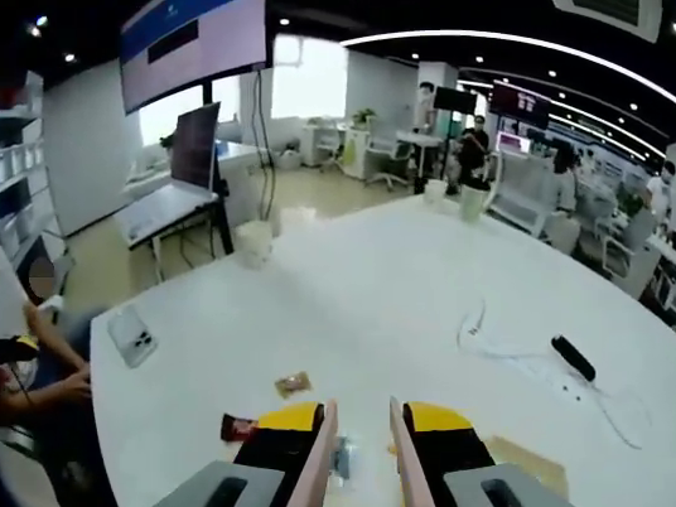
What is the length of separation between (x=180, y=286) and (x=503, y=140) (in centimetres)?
282.2

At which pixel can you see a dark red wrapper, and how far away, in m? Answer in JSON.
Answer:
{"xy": [238, 428], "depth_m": 0.245}

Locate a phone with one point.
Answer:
(131, 336)

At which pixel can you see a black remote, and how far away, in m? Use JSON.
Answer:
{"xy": [573, 356], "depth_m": 0.306}

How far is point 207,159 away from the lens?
0.582 meters

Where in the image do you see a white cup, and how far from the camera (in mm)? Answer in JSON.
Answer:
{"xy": [254, 242], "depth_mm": 511}

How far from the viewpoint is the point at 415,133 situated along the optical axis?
12.903 feet

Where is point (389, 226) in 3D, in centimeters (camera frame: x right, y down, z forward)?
(14.1, -7.6, 73.2)

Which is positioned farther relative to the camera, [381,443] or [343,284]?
[343,284]

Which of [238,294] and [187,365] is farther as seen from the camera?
[238,294]

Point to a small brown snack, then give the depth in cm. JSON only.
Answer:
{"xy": [293, 382], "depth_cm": 31.5}

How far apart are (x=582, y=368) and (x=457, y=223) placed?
574 mm

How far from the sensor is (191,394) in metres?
0.288

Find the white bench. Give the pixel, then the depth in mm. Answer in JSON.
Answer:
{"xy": [372, 283], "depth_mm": 506}

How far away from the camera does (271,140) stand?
14.764 ft

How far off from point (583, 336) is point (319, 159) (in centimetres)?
455.2

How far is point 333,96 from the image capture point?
474.4 centimetres

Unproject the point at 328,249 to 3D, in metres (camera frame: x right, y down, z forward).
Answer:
(-0.022, -0.010, 0.614)

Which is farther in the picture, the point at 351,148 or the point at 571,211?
the point at 351,148

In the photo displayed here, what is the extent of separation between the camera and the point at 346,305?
451 millimetres

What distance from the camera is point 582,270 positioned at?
0.578 meters

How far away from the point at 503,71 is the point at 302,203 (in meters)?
5.118

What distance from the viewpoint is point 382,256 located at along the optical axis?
1.933 ft
